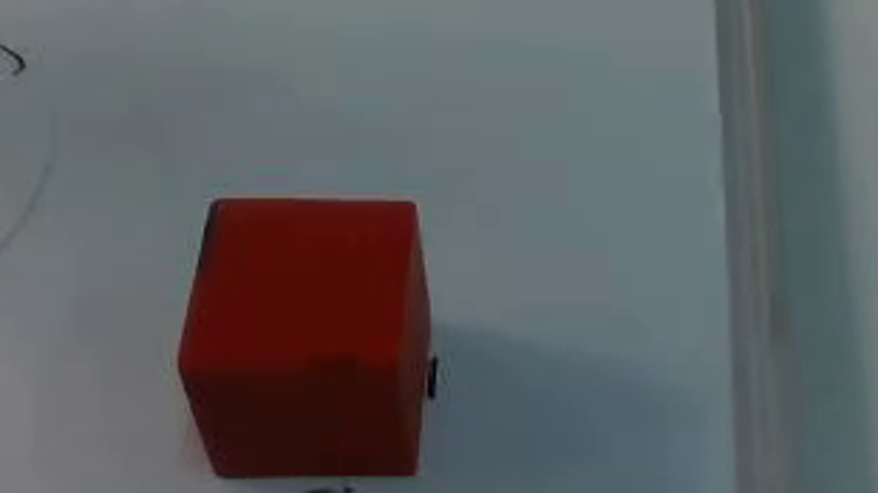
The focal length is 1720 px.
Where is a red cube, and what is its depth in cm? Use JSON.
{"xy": [304, 335], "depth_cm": 39.0}
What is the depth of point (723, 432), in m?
0.436
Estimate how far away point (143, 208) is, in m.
0.483
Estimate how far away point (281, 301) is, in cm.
39.5
